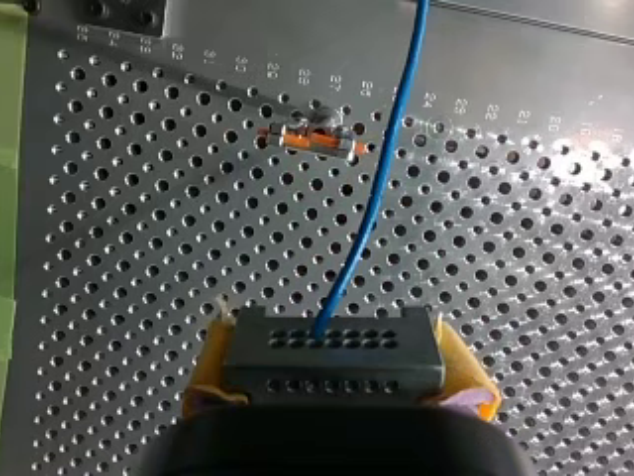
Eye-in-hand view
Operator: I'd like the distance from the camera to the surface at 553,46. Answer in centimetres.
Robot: Its depth is about 36.5 cm.
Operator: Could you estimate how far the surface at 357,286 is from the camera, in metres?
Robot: I'd estimate 0.407 m.
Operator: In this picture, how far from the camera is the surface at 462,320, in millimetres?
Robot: Depth: 409 mm.
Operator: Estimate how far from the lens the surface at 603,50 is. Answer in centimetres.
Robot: 36.4 cm from the camera.
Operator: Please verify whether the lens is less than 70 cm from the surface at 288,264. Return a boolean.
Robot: True
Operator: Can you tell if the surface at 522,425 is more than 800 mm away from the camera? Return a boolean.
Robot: False
